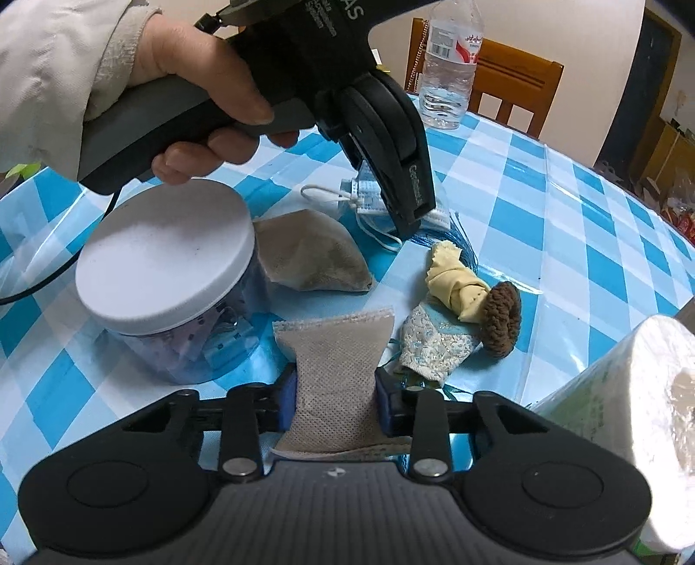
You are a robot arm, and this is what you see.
Given the white-lidded jar at (164, 265) and the brown crocheted scrunchie at (504, 317), return the one closer to the camera.
Answer: The white-lidded jar
Need the farther of the spot at pixel (279, 24) and the pale embroidered pouch at (435, 347) from the camera.
Answer: The pale embroidered pouch at (435, 347)
Check: the grey fabric pouch at (335, 360) nearer than 0.3 m to camera?
Answer: Yes
The yellow cloth at (452, 282): more than 0.26 m from the lens or not?
Answer: No
What depth does the camera see the mask at (369, 196) at? No need to be exact.
Answer: Approximately 0.21 m
